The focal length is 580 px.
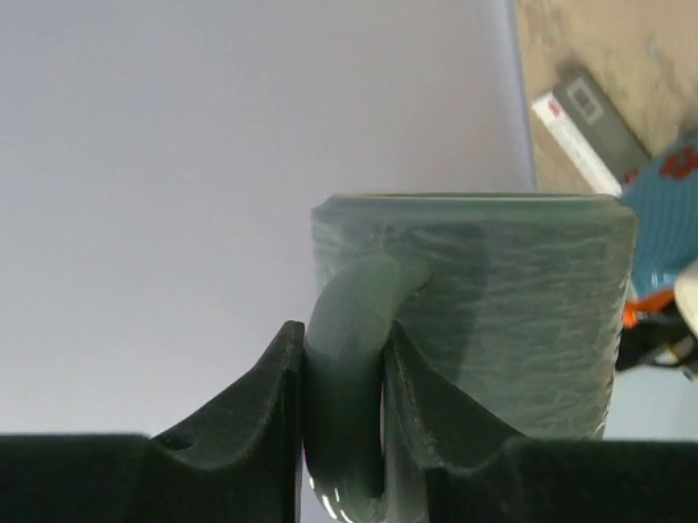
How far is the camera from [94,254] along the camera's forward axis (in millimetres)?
475

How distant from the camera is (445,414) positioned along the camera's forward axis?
0.276ft

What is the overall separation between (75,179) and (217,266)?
0.17m

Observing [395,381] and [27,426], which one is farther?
[27,426]

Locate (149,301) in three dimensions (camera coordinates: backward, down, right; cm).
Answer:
(-55.1, 3.8, -19.2)

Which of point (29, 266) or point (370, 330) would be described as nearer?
point (370, 330)

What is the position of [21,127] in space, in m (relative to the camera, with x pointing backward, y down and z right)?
(-0.378, -0.089, -0.216)

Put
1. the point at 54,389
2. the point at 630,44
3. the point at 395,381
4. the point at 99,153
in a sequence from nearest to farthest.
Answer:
the point at 395,381 < the point at 630,44 < the point at 99,153 < the point at 54,389

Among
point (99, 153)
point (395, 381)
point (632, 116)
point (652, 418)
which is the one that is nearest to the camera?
point (395, 381)

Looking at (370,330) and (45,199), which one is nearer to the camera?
(370,330)

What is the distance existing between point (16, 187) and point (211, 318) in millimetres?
262

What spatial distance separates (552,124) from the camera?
49.5cm

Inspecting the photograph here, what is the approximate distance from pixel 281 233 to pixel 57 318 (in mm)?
221

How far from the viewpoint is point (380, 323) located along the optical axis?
0.402ft

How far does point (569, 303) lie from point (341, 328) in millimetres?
70

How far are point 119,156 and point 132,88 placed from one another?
0.06 metres

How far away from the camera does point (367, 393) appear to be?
0.382ft

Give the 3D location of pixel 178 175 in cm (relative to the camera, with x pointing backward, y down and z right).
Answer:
(-45.6, -6.8, -13.5)

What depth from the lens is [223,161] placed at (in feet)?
1.53

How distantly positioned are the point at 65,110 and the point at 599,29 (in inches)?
14.50

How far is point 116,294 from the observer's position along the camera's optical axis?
1.720ft

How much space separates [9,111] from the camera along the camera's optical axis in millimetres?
369

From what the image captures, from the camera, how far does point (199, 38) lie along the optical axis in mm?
377
